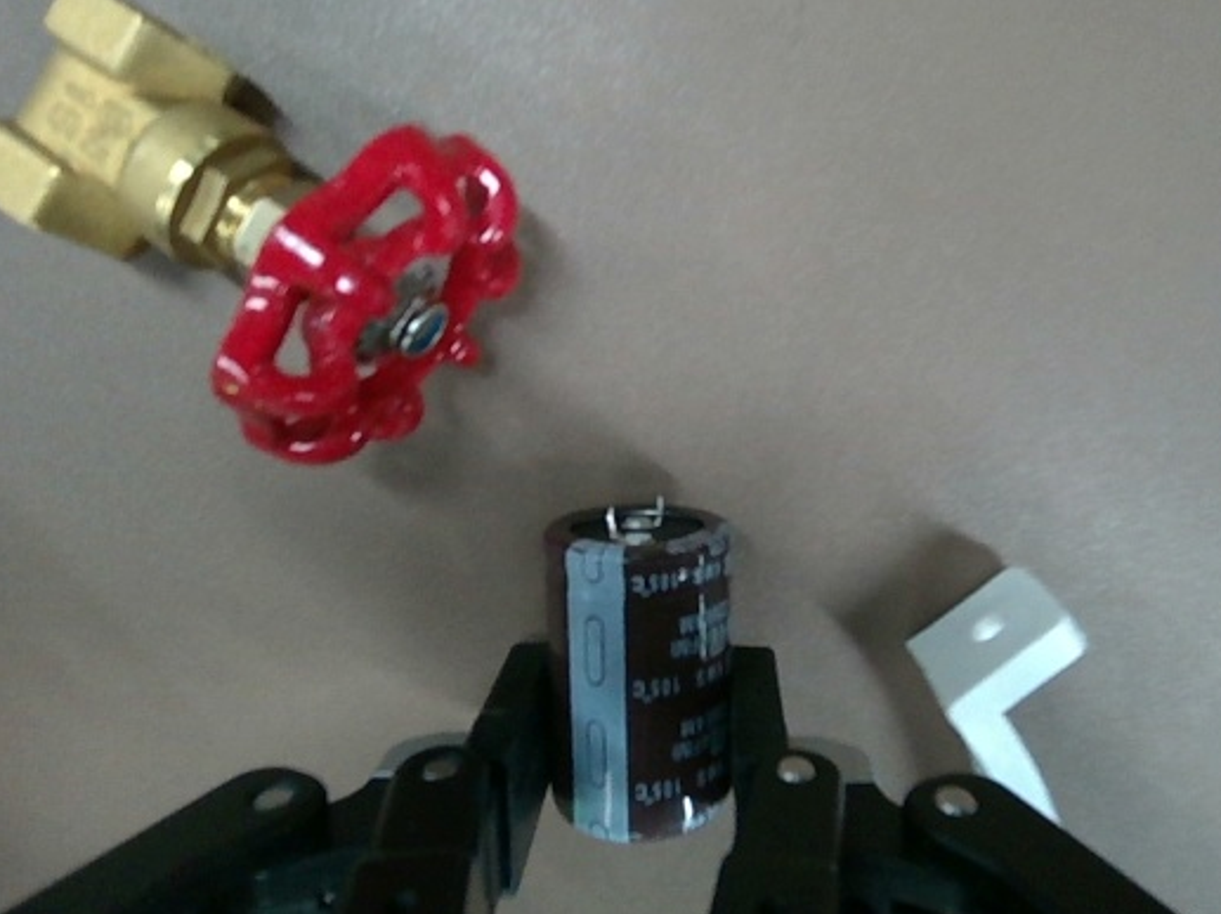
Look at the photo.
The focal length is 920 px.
### Before the grasp: does the brown cylindrical electrolytic capacitor at column 638, row 671 fit within a 41mm grip aperture?
Yes

### Give the depth of the red-handled brass valve at column 360, row 291 relative to the camera.
The camera's distance to the red-handled brass valve at column 360, row 291 comes out to 110mm.

### Check the length of the brown cylindrical electrolytic capacitor at column 638, row 671.
The physical length of the brown cylindrical electrolytic capacitor at column 638, row 671 comes to roughly 50mm.

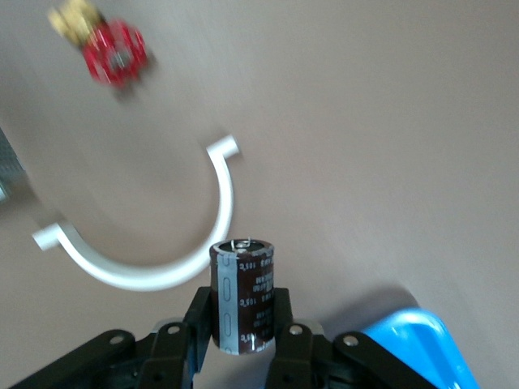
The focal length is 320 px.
### Before the grasp: does the electrolytic capacitor at column 243, row 284 fit within a 10mm grip aperture?
No

### Give the depth of the white curved strip at column 153, row 271 relative to the camera.
The camera's distance to the white curved strip at column 153, row 271 comes out to 301mm.

### Check the length of the electrolytic capacitor at column 243, row 284.
The physical length of the electrolytic capacitor at column 243, row 284 comes to roughly 50mm.

